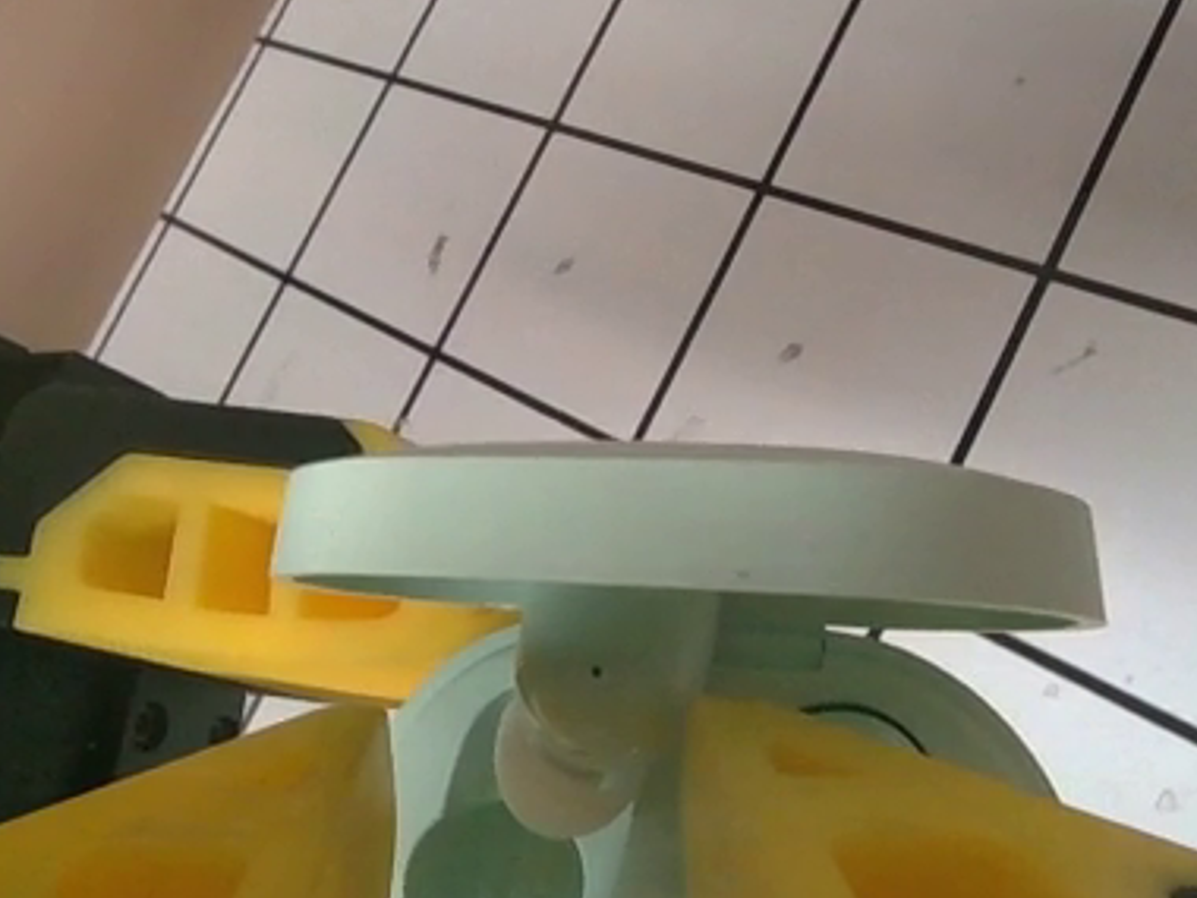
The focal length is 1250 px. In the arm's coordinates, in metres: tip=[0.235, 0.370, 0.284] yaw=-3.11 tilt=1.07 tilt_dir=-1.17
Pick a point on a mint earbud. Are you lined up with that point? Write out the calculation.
Mint earbud: pixel (565, 748)
Going straight down, the gripper lands at: (564, 771)
Error right in the picture ≈ 0.000 m
Error up in the picture ≈ 0.002 m
Picture right, in the arm's axes = (cos(yaw), sin(yaw)) = (cos(-3.11), sin(-3.11)) = (-1.000, -0.032)
Picture up, in the arm's axes = (-sin(yaw), cos(yaw)) = (0.032, -1.000)
Move = error right × picture right + error up × picture up = 0.000 × (-1.000, -0.032) + 0.002 × (0.032, -1.000) = (0.000, -0.002) m
Goal = tip + move = (0.235, 0.370) + (0.000, -0.002) = (0.235, 0.368) m
Length of the move = √(0.000² + (-0.002)²) = 0.002 m
Lined up (within 0.02 m)? 0.002 < 0.02, so yes
